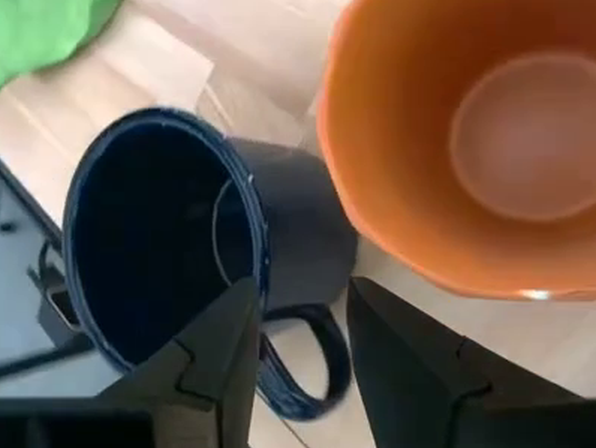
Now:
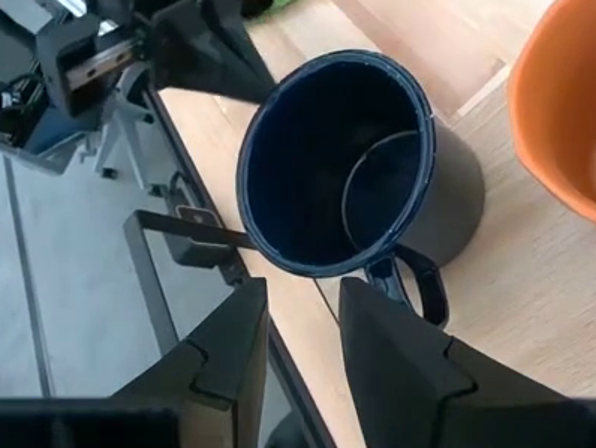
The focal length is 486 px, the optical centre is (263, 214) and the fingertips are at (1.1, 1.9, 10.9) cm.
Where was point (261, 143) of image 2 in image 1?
[81, 234]
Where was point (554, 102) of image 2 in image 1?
[378, 101]
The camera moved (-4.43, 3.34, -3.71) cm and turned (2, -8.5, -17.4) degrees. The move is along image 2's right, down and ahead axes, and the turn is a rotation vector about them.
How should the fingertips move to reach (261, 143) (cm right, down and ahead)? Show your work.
Match in image 1: (81, 234)
Lens distortion: small
Without the rotation = (81, 234) rotated by (-2, 8.5, 17.4) degrees = (158, 207)
Disparity in x = 158 - 261 = -103 px
Pixels from centre = 158 - 263 = -105 px
Depth = (focal length * move right - pixels from centre * move ahead) / disparity = (486 * (-4.43) - (-105) * (-3.71)) / (-103) = (-2152.98 - 389.55) / (-103) = -2542.53 / (-103) = 24.7 cm
Right of the camera = (x - centre x) * depth / focal length = (261 - 263) * 24.7 / 486 = -0.1 cm
Down from the camera = (y - centre y) * depth / focal length = (143 - 214) * 24.7 / 486 = -3.6 cm
Offset = (right, down, depth) - fingertips = (-0.1, -3.6, 24.7) - (1.1, 1.9, 10.9) = (-1.2, -5.5, 13.8) cm
If I closed now, would that point be between the fingertips? no
